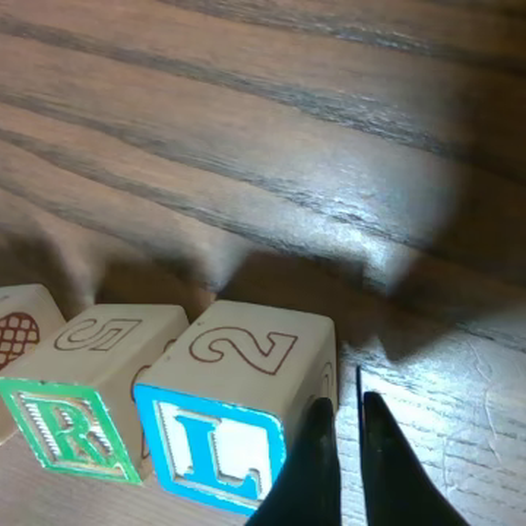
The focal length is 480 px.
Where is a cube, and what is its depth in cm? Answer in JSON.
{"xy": [227, 392], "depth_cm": 8.6}
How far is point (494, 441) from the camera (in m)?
0.10
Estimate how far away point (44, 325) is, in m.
0.13
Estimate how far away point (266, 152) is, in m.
0.09
